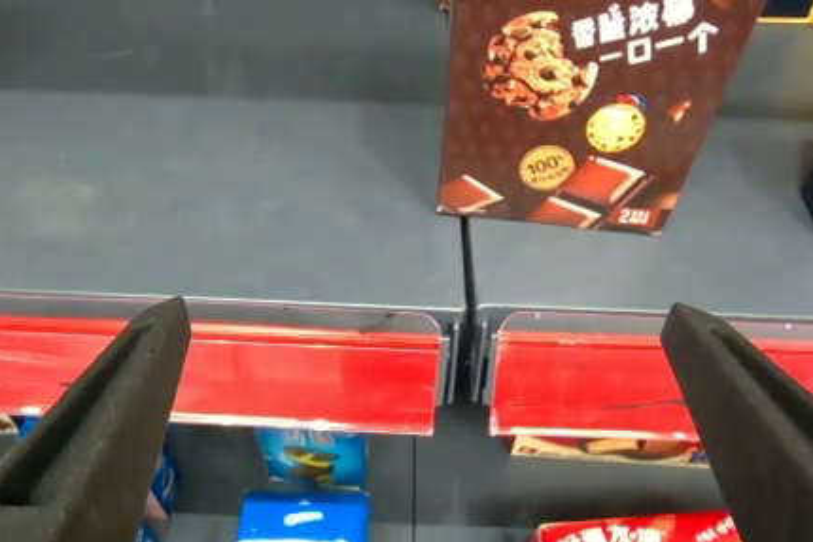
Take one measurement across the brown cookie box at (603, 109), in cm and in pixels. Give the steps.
Physical size ≈ 8.8 cm
Endpoints: (446, 98), (714, 117)
Apparent size = √((714 - 446)² + (117 - 98)²) = 269 px
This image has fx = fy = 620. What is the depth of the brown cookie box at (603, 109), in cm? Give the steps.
Depth = focal length × physical size / apparent size = 620 × 8.8 / 269 = 20.3 cm
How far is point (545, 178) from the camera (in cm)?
22.8
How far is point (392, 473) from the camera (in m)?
0.622
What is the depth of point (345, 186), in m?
0.264
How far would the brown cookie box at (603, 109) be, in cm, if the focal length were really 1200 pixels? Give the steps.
Depth = focal length × physical size / apparent size = 1200 × 8.8 / 269 = 39.3 cm
